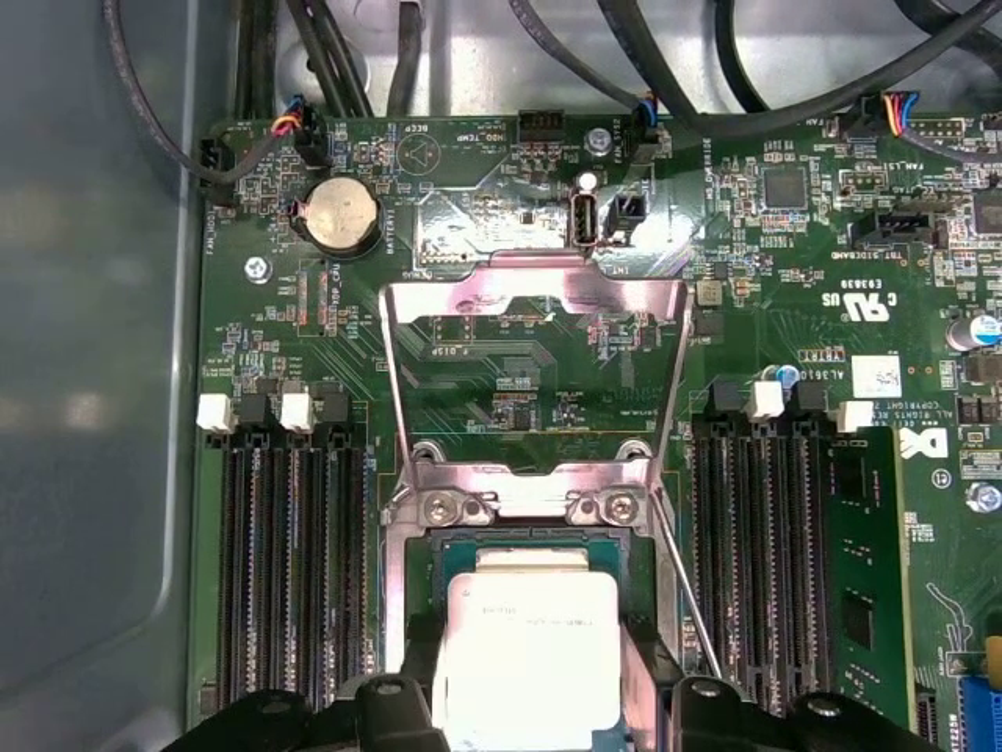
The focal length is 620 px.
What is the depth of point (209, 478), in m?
0.164
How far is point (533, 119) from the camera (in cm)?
17.1
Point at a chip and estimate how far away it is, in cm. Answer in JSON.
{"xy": [785, 184], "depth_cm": 17.2}
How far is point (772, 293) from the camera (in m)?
0.169
